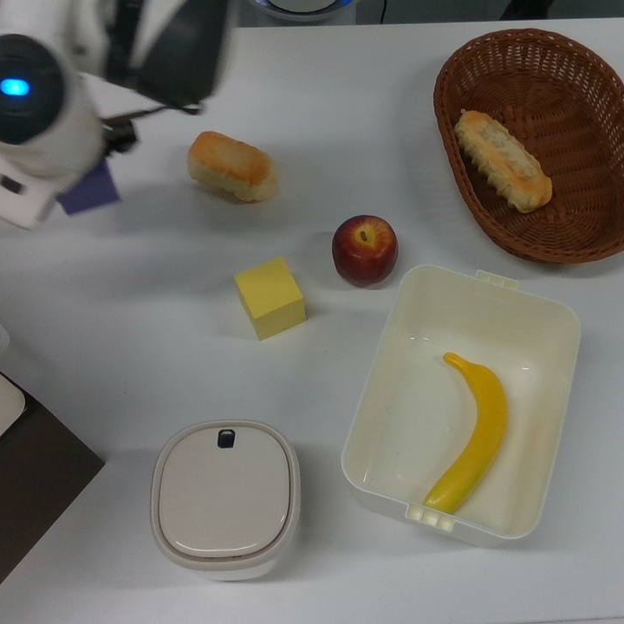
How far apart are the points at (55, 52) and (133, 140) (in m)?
0.262
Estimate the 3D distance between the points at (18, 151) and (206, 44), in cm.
15.5
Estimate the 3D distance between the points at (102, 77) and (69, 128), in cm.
7.8
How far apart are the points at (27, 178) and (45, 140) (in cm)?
13.2
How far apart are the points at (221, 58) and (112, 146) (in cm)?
27.7
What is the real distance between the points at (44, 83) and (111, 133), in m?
0.256
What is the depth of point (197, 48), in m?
0.565
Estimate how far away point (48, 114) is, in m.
0.519
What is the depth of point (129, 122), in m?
0.771
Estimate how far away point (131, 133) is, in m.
0.772
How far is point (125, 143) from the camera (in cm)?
77.9
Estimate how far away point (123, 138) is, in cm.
77.3
